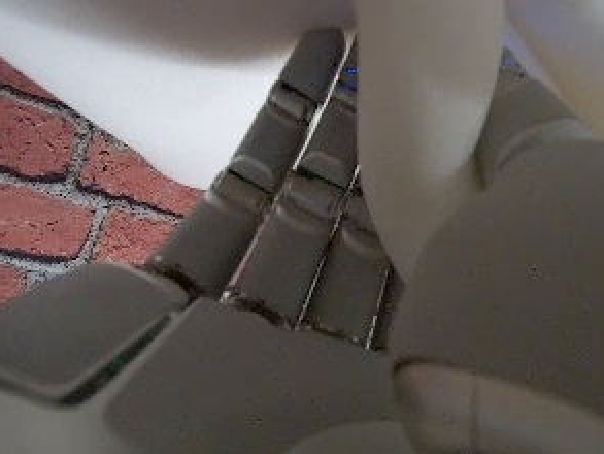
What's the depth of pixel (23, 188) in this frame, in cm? Approx. 47.2 cm
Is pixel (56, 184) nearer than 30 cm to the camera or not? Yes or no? No
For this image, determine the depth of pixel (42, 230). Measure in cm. Approx. 48.6 cm
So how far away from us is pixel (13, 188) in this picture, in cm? Approx. 46.8 cm
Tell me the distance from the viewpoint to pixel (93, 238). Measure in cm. Approx. 51.3 cm
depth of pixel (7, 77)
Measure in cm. Approx. 45.1 cm
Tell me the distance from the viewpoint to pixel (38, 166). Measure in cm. Approx. 47.4 cm
